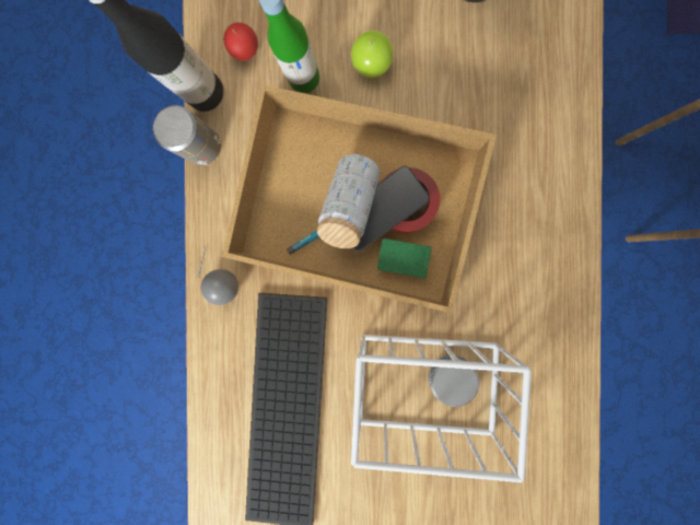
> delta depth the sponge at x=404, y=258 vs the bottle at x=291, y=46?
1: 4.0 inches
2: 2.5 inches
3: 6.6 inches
1
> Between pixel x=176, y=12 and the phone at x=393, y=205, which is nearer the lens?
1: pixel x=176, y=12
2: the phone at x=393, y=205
2
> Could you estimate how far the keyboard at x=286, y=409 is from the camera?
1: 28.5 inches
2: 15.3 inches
1
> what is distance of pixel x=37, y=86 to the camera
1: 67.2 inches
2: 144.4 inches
1
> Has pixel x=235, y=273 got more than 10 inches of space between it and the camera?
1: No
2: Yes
2
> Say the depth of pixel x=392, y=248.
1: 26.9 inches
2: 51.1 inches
1
